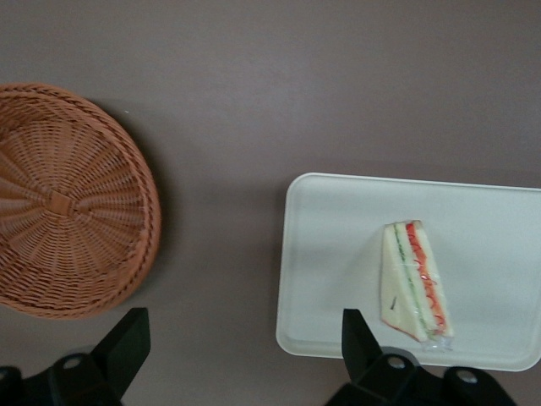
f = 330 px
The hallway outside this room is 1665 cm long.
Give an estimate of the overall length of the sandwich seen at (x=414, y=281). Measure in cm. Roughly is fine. 15 cm
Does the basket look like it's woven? Yes, the basket has a woven wicker pattern.
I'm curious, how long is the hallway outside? 1665 cm
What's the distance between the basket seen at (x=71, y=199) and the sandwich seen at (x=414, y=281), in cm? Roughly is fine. 45 cm
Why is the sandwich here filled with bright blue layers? The sandwich's filling isn't blue; it shows red and green layers.
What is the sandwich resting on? On the white tray.
